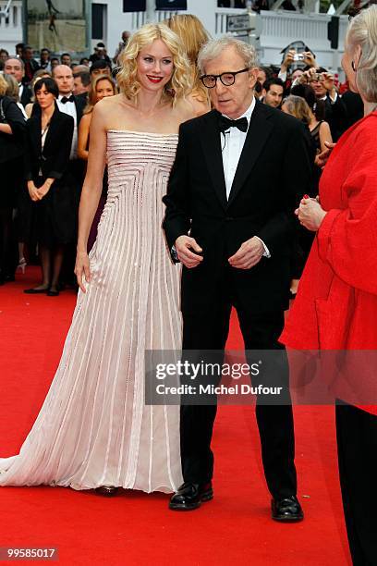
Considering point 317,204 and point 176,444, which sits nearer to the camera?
point 317,204

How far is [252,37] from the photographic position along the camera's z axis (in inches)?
743

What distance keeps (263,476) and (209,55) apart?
1908 millimetres

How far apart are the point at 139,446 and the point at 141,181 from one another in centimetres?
113

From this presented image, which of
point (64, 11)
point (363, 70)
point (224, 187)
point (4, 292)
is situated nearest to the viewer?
point (363, 70)

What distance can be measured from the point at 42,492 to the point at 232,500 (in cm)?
81

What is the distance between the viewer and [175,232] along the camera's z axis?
432 cm

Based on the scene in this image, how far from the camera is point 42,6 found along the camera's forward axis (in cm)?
3312

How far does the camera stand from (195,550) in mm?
4016

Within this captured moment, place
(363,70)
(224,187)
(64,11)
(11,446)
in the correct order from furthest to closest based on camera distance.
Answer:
1. (64,11)
2. (11,446)
3. (224,187)
4. (363,70)

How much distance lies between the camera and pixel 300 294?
3.34 m

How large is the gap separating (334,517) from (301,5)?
38.3m

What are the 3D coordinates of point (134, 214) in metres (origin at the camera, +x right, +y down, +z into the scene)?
(-0.23, -0.30, 4.77)

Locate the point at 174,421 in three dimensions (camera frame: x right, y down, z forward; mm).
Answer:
(-62, 594, 4750)

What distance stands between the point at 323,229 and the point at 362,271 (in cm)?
18

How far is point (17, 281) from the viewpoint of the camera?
1128cm

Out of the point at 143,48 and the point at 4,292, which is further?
the point at 4,292

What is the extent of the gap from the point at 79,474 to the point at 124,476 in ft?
0.70

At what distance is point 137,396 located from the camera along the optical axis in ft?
15.6

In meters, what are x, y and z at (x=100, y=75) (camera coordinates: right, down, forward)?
(-0.76, -1.80, 9.55)

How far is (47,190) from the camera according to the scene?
1027cm

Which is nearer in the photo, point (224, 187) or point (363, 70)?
point (363, 70)

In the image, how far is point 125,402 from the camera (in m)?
4.77
